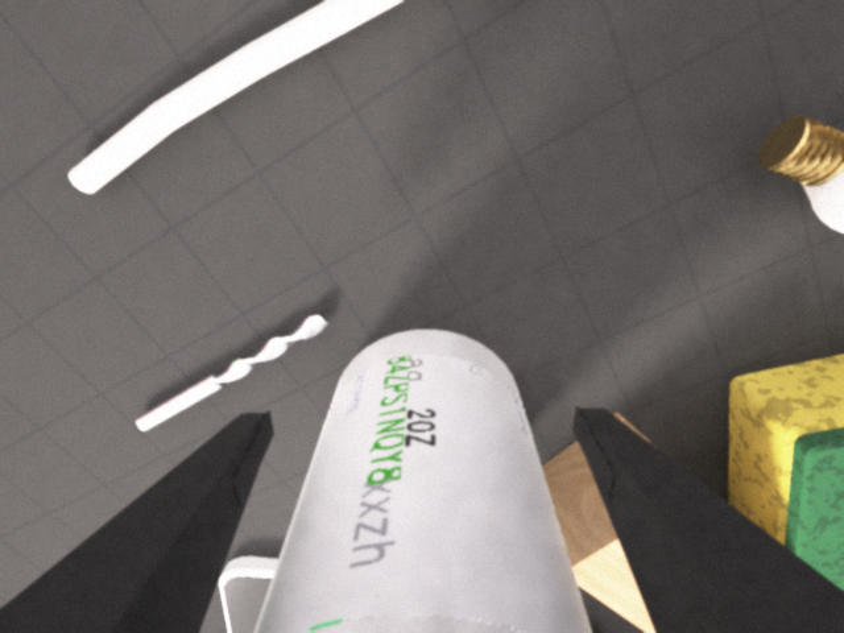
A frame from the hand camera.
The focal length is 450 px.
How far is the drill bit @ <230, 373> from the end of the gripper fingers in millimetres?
The separation between the fingertips and the drill bit @ <230, 373> measures 66 millimeters.
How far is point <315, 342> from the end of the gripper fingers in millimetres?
The separation between the fingertips and point <315, 342> measures 47 millimeters.
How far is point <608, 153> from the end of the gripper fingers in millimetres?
The separation between the fingertips and point <608, 153> measures 80 millimeters.
